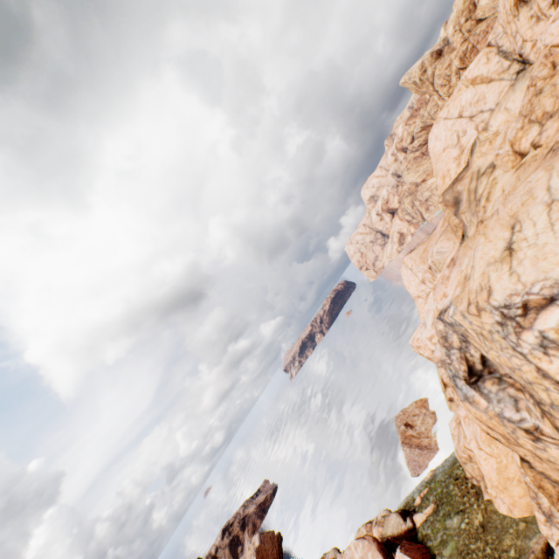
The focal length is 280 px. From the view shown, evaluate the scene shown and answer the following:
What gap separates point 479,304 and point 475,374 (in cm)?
543

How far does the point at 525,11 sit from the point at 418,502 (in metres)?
52.2

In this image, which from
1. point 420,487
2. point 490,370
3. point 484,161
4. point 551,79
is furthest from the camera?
point 420,487

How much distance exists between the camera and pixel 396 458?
4978cm

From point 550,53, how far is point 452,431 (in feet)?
119

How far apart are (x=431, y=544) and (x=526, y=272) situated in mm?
35402

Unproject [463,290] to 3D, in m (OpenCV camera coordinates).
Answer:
(8.88, 0.53, 13.50)

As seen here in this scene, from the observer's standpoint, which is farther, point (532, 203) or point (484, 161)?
point (484, 161)

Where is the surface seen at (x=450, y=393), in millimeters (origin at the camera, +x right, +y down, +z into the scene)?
(27282, 18211, 44656)

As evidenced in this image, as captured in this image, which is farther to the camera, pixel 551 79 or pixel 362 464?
pixel 362 464

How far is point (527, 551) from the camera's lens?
20.5 meters

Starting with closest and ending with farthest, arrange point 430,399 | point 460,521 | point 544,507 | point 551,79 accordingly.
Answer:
point 551,79
point 544,507
point 460,521
point 430,399

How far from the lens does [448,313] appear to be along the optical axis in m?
14.5

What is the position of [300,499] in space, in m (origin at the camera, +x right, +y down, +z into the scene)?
(5.80, 59.53, 75.75)

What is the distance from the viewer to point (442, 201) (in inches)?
1099

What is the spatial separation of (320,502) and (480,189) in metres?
73.6

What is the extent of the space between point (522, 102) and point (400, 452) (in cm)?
5345

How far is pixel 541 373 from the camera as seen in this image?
34.7ft

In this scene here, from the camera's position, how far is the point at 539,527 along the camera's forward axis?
814 inches

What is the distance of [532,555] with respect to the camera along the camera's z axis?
63.4 feet

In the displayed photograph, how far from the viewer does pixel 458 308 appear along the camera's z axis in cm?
1352

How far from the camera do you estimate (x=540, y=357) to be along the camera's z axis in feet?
33.9

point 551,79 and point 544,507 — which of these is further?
point 544,507
